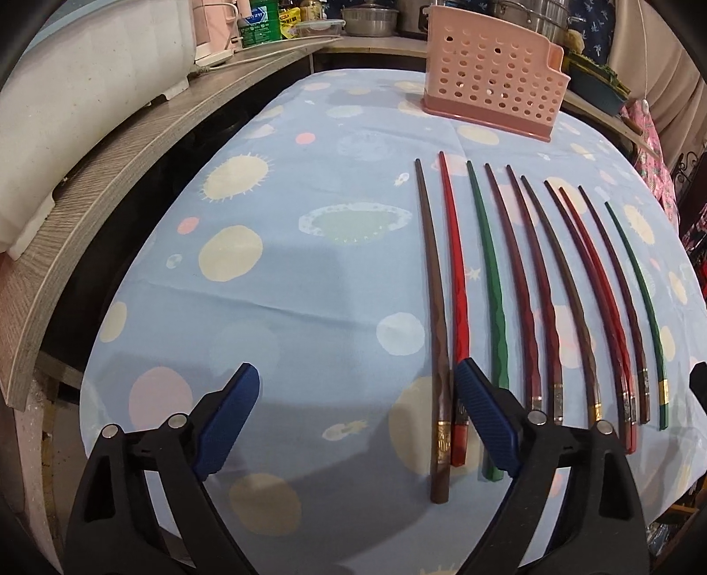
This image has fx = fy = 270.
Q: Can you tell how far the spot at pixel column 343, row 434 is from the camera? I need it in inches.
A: 4.3
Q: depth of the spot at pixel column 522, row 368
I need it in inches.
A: 4.8
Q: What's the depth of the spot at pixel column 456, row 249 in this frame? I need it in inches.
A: 6.3
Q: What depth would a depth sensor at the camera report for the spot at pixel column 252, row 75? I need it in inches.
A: 9.8
